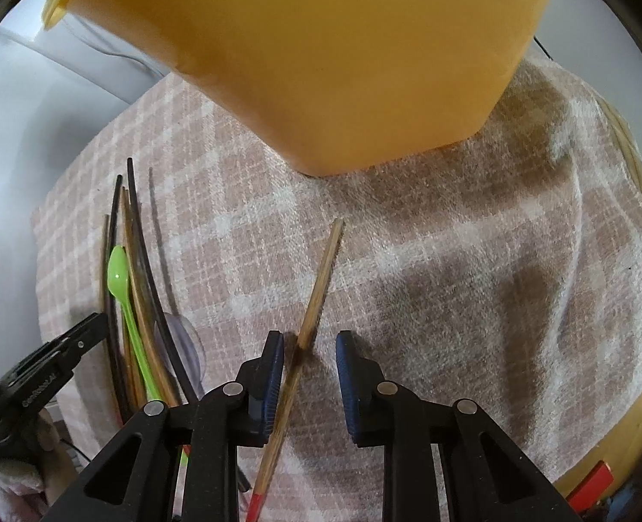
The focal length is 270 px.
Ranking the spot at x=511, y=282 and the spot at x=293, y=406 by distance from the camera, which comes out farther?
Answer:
spot at x=293, y=406
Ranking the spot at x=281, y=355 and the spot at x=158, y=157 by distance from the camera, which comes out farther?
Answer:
spot at x=158, y=157
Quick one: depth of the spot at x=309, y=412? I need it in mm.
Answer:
120
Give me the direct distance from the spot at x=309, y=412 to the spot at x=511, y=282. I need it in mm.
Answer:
119
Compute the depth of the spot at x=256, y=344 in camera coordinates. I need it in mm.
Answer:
130
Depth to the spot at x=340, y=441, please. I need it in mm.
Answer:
115
